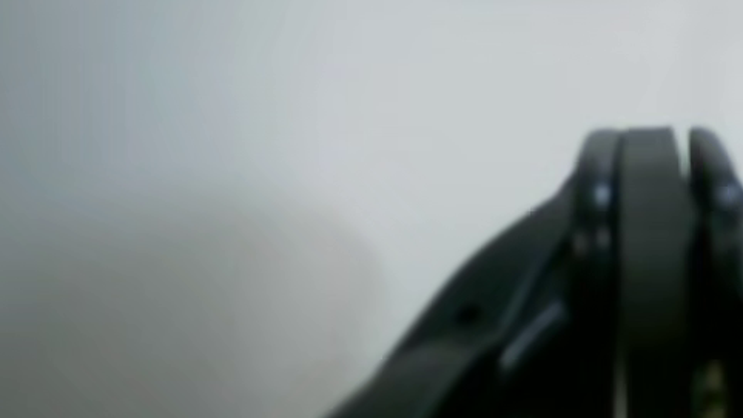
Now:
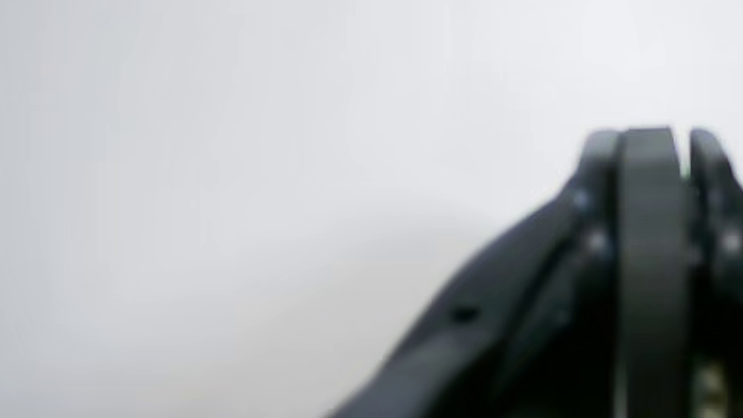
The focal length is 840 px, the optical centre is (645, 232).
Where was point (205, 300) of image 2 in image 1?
out of view
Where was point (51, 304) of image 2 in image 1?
out of view
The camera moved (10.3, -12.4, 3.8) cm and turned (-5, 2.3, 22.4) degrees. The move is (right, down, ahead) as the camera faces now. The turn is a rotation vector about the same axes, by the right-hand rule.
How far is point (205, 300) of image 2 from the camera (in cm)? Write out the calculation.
Same point in image 1: out of view, so can't triangulate
Depth by eye ≈ 14.3 cm
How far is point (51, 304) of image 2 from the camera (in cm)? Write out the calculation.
Same point in image 1: out of view, so can't triangulate
Depth by eye ≈ 13.9 cm
